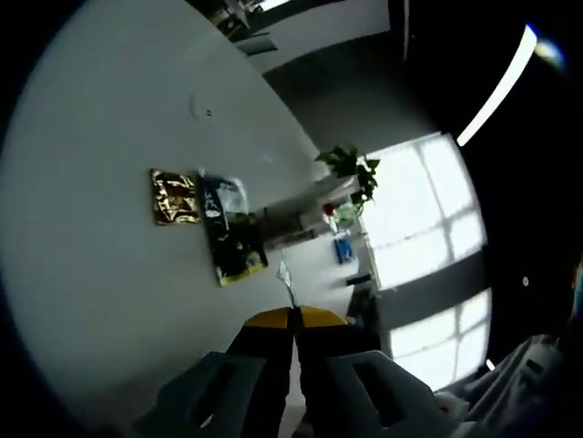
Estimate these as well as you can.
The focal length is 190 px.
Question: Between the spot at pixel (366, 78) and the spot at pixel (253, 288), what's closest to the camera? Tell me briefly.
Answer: the spot at pixel (253, 288)

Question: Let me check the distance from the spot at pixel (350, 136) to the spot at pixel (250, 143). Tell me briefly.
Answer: The distance is about 93.2 inches.

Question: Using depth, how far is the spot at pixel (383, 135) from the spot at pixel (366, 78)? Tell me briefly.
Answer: Just about 42.8 inches.

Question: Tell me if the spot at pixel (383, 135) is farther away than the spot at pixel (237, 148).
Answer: yes

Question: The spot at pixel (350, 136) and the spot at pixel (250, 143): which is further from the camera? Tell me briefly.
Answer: I'd go with the spot at pixel (350, 136).

